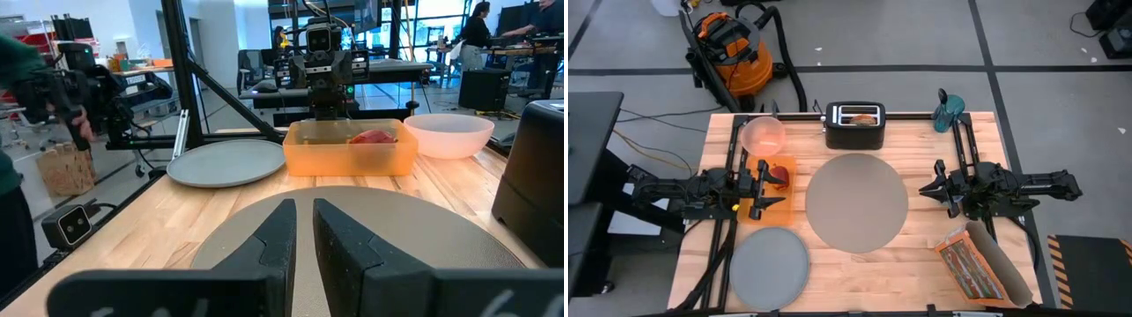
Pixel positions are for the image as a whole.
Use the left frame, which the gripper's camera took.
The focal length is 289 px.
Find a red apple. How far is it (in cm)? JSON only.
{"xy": [372, 136], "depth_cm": 57.9}
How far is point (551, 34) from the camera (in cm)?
386.7
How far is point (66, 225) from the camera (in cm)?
38.8
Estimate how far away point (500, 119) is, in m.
3.84
